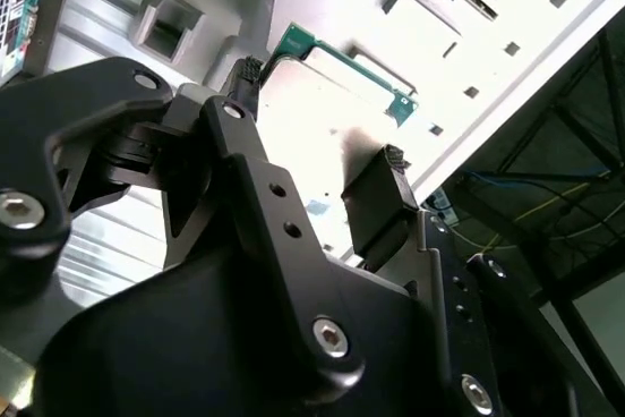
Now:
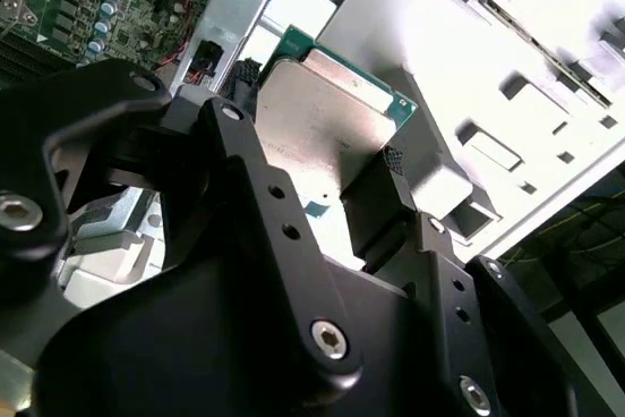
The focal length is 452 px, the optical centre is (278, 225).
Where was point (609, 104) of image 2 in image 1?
[495, 16]
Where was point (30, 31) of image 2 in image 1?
out of view
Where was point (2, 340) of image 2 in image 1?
on the gripper
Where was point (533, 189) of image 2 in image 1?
[440, 130]
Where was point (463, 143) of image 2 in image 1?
hidden
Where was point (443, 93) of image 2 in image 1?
[315, 10]
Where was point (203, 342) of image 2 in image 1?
on the gripper
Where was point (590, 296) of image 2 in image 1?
[566, 282]
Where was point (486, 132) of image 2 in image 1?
[370, 57]
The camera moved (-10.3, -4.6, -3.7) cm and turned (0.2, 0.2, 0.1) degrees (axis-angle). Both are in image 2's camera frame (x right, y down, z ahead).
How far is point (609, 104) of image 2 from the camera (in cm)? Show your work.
In image 1: (495, 16)
Lens distortion: too large to triangulate
Depth by eye ≈ 32.5 cm
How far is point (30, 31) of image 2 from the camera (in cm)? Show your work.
In image 1: out of view, so can't triangulate
Depth by eye ≈ 30.8 cm
